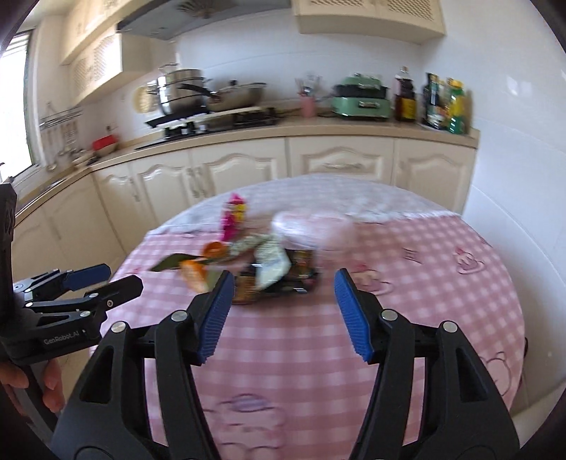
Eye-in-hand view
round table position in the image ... column 442, row 283
